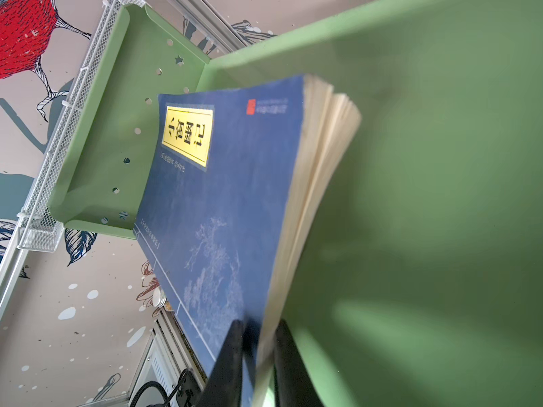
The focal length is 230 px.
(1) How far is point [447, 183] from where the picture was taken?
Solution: 7.5 centimeters.
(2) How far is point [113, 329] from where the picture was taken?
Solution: 61.5 centimeters.
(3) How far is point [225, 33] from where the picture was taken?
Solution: 55.9 centimeters.
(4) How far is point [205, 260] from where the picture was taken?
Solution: 12.0 centimeters.
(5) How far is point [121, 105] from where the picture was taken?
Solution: 20.4 centimeters.
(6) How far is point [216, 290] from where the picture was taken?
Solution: 10.7 centimeters.
